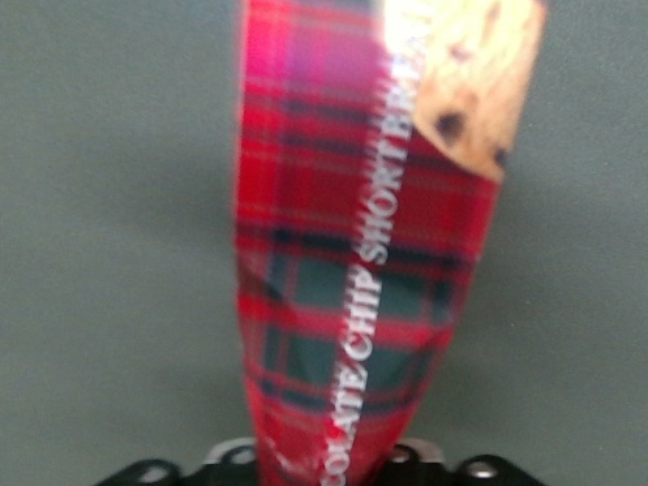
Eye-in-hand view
camera depth of the surface at (304, 369) (millimeters) ... 96
the box seen at (374, 228) depth (from camera) (millimeters) ... 91
depth separation the surface at (436, 257) to the surface at (447, 444) (millimeters) ... 101
the surface at (322, 368) z-depth (millimeters) ... 95
estimated 3D distance, the surface at (352, 450) to the box seen at (374, 228) (millimeters) ... 44
